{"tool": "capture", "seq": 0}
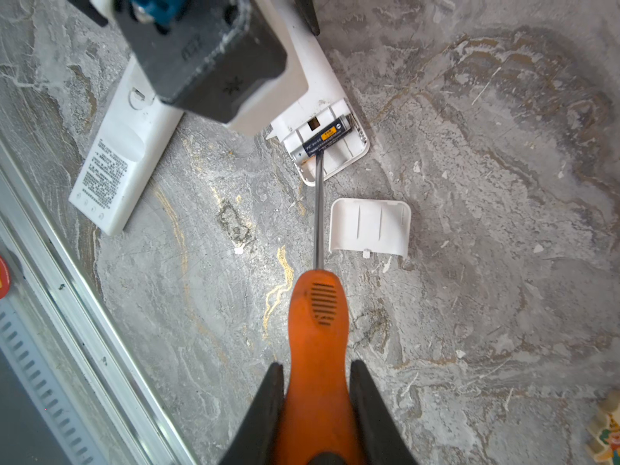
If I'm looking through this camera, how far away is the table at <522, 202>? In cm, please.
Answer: 17.2cm
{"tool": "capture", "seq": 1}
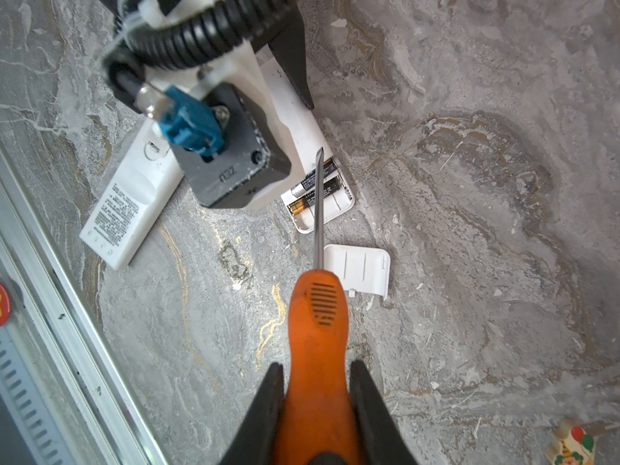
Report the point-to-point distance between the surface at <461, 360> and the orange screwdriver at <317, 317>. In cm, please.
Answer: 18.4cm
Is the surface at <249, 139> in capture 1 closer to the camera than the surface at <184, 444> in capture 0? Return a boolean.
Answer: true
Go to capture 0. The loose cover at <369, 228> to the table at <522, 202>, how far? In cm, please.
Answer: 10.2cm
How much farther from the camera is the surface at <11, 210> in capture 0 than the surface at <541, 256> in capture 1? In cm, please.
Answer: 5.9cm
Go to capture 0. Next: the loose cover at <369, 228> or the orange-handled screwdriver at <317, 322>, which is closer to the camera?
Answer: the orange-handled screwdriver
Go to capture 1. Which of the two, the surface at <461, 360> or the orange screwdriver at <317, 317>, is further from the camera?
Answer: the surface at <461, 360>
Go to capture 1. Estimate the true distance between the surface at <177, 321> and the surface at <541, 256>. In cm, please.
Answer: 31.1cm
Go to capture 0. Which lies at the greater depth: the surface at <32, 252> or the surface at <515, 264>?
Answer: the surface at <32, 252>
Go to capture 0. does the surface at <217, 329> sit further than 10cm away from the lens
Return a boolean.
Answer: true
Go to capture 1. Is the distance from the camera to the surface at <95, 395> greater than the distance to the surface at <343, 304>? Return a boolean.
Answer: true
